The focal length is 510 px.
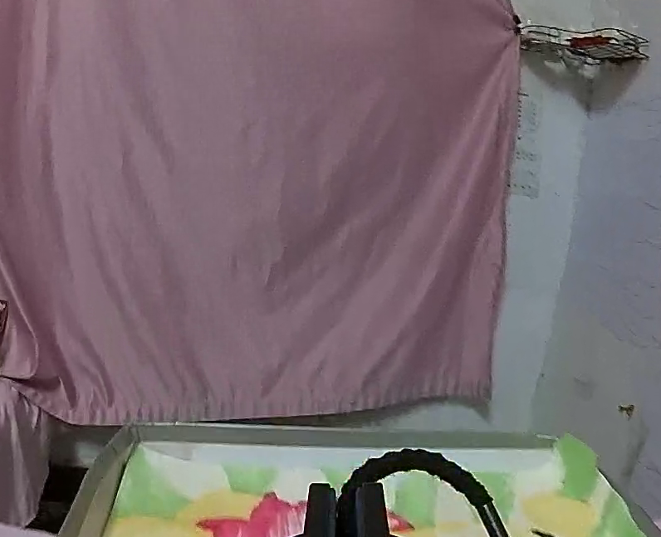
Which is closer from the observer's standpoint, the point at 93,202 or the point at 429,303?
the point at 93,202

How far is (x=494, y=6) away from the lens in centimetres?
111.7

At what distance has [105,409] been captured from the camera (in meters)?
1.156

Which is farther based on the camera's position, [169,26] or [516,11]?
[516,11]

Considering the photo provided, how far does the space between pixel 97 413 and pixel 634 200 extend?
140.2cm

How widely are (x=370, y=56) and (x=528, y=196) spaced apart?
533 millimetres

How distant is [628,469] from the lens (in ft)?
3.080

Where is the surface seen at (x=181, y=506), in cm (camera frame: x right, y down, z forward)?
(-9.9, 15.1, 29.5)

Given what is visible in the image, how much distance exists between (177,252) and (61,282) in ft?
0.964

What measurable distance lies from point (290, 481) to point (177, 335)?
906 millimetres

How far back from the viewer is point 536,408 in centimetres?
136.2

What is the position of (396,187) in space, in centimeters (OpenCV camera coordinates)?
(15.3, -19.4, 118.8)

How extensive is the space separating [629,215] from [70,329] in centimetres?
135.8

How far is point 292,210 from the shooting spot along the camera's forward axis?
1.172m

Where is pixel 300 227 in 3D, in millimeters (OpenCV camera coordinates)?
(-70, -95, 1183)

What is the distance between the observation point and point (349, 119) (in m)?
1.137

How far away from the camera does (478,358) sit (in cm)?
128.6

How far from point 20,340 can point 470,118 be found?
1.199m

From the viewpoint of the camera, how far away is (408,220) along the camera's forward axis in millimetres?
1205

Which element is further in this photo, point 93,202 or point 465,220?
point 465,220

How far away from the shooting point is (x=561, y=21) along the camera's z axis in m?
1.182
